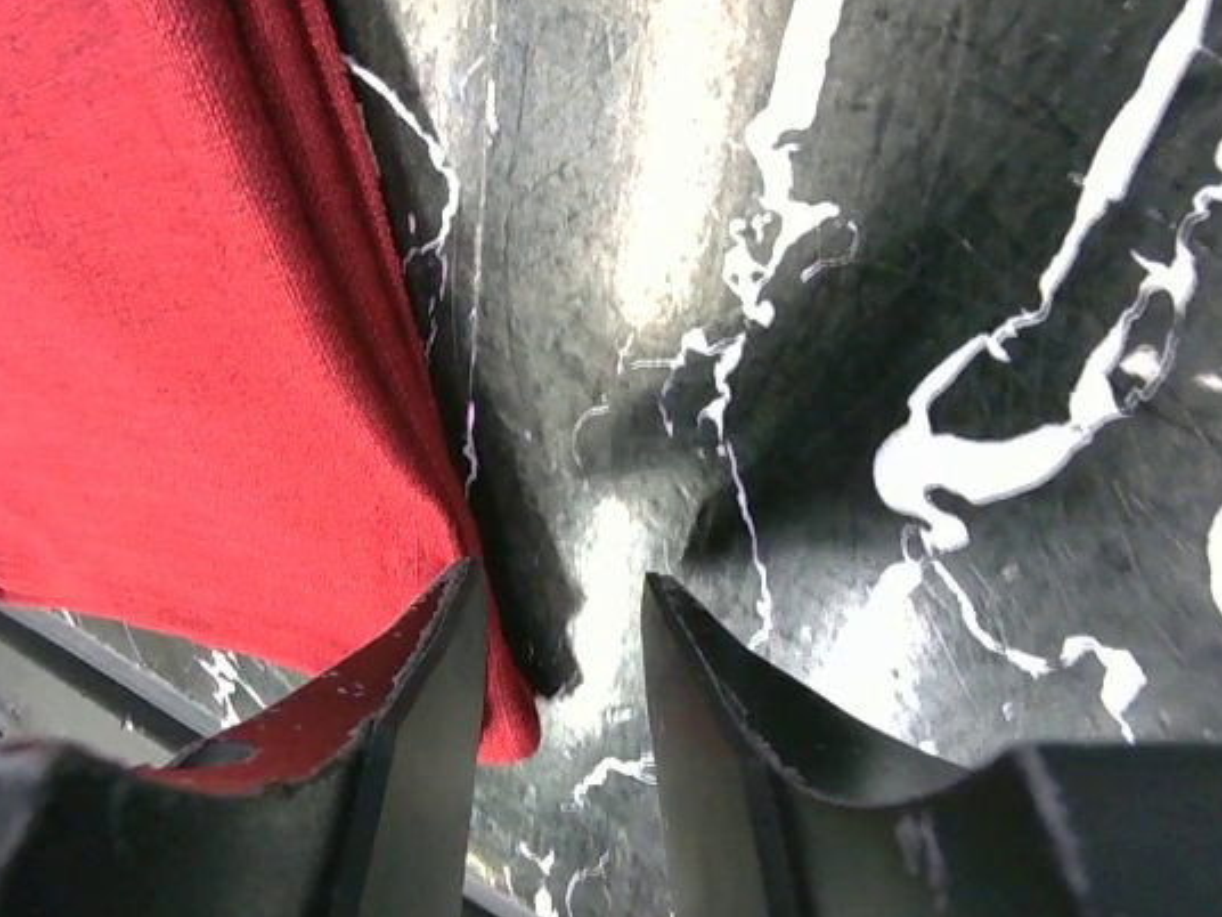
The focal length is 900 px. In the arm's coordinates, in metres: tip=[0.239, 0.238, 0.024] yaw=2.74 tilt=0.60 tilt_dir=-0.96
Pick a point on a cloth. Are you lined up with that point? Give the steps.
Cloth: at (128, 384)
Going straight down, the gripper lands at: (598, 543)
Gap right in the image ~ -0.113 m
Gap up in the image ~ 0.008 m
Image right, in the arm's axes = (cos(yaw), sin(yaw)) = (cos(2.74), sin(2.74)) = (-0.920, 0.391)
Image up, in the arm's axes = (-sin(yaw), cos(yaw)) = (-0.391, -0.920)
Move = gap right * image right + gap up * image up = -0.113 * (-0.920, 0.391) + 0.008 * (-0.391, -0.920) = (0.101, -0.052) m
Target = tip + move = (0.239, 0.238) + (0.101, -0.052) = (0.340, 0.186) m
Length of the move = sqrt(0.101**2 + (-0.052)**2) = 0.114 m
Lined up (within 0.02 m)? 0.114 >= 0.02, so no
